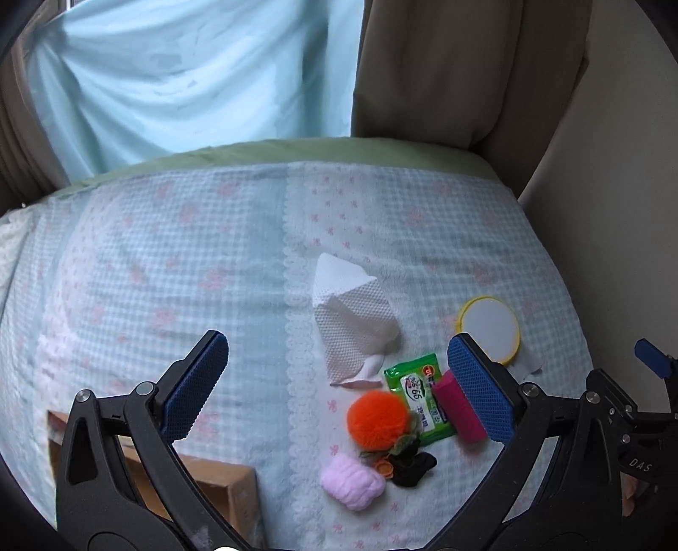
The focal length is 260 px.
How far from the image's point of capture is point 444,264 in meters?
0.407

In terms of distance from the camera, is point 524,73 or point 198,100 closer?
point 524,73

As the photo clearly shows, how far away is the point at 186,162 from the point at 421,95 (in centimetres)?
59.1

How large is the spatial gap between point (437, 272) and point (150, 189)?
62.6cm

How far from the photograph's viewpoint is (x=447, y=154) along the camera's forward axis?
0.603 meters

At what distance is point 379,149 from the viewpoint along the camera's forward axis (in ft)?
1.891

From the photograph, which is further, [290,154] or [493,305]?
[290,154]

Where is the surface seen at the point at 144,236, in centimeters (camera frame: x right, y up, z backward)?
(-38.4, 4.8, -41.1)

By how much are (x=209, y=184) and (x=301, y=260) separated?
275 millimetres

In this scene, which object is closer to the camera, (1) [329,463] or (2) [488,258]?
(1) [329,463]

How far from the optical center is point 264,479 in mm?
230

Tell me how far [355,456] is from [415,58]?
72.5 centimetres

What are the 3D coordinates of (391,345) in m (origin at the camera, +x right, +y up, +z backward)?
(0.071, -0.115, -0.338)

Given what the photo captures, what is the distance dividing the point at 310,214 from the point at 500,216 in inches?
15.56

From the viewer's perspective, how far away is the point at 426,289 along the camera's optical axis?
38.3 centimetres

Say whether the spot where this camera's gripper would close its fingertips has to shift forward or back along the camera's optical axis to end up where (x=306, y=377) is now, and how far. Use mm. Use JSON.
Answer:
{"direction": "forward", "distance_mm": 180}

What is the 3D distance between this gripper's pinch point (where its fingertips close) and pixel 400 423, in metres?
0.178

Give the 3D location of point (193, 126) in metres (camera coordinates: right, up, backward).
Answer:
(-0.491, 0.451, -0.697)

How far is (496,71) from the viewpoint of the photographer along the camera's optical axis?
0.409 metres

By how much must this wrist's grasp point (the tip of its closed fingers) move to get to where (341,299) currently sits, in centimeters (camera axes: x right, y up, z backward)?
(0.3, -1.1, -18.2)

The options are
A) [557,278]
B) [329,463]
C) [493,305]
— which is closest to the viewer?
[329,463]

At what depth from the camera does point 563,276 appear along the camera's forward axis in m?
0.527

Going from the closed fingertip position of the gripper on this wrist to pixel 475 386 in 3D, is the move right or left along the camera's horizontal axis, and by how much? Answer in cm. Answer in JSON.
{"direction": "right", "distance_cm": 5.2}

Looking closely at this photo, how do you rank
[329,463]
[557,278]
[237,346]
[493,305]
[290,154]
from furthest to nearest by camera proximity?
1. [290,154]
2. [557,278]
3. [493,305]
4. [237,346]
5. [329,463]

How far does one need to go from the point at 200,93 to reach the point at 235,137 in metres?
0.212

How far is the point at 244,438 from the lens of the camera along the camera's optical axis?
25.8cm

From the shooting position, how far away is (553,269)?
16.00 inches
